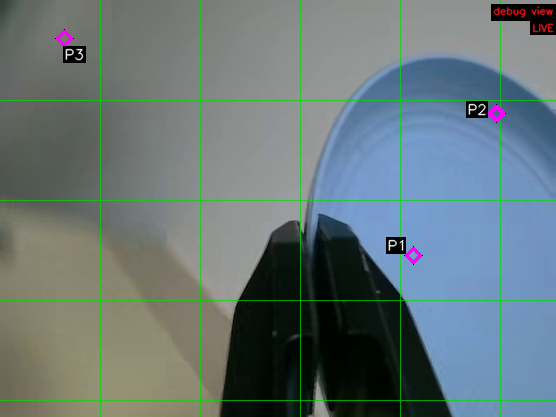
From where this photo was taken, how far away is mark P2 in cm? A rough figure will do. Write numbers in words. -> sixteen centimetres
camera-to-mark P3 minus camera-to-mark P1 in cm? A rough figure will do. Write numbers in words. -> seventy-five centimetres
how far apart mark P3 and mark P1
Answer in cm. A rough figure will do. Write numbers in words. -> one hundred six centimetres
